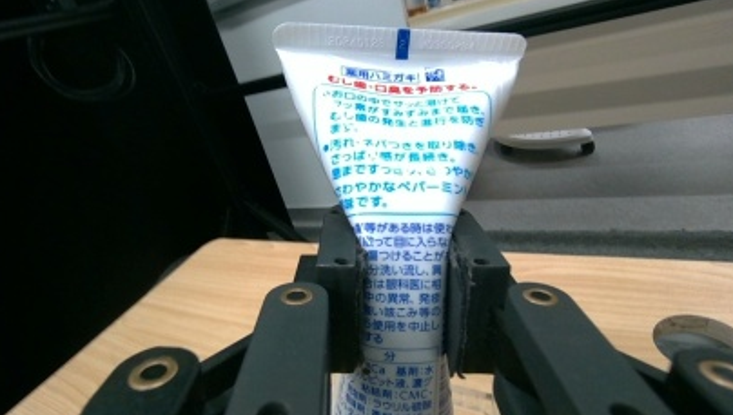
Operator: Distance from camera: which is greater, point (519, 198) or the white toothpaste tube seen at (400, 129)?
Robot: Point (519, 198)
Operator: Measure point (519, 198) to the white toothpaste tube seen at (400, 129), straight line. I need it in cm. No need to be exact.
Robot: ~155 cm
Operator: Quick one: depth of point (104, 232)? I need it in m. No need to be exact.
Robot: ~1.15 m
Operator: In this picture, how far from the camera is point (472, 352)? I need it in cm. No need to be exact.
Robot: ~8 cm
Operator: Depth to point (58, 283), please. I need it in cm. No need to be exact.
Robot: ~105 cm
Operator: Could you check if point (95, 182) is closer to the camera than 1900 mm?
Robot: Yes
